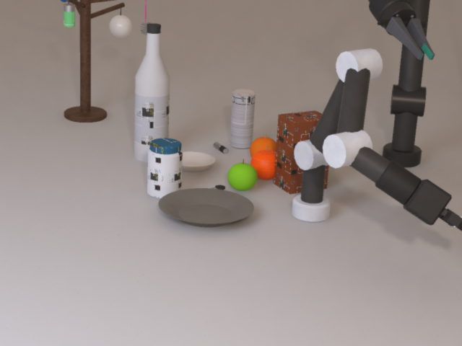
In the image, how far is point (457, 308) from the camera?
5.095 ft

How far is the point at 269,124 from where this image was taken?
2.467 metres

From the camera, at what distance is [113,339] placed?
140.4 centimetres

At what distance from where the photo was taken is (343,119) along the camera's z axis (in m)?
1.618

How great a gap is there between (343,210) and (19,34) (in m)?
1.787

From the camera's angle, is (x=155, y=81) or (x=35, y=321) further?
(x=155, y=81)

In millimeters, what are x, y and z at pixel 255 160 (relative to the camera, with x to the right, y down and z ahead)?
(53, -27, 2050)

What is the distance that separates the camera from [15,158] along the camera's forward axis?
2.128 m

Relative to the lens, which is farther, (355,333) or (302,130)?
(302,130)

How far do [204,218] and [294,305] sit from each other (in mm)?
365

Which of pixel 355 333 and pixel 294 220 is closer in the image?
pixel 355 333

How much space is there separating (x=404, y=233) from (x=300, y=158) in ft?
0.798

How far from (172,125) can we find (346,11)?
1878 mm

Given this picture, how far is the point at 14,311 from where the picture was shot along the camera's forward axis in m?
1.471

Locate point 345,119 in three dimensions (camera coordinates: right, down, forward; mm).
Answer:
(191, -90, 1616)

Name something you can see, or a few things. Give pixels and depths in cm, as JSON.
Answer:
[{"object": "plate", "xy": [206, 207], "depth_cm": 189.9}, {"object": "battery", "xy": [69, 15], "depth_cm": 221.9}]

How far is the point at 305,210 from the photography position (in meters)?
1.851

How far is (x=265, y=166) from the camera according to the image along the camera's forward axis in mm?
2040
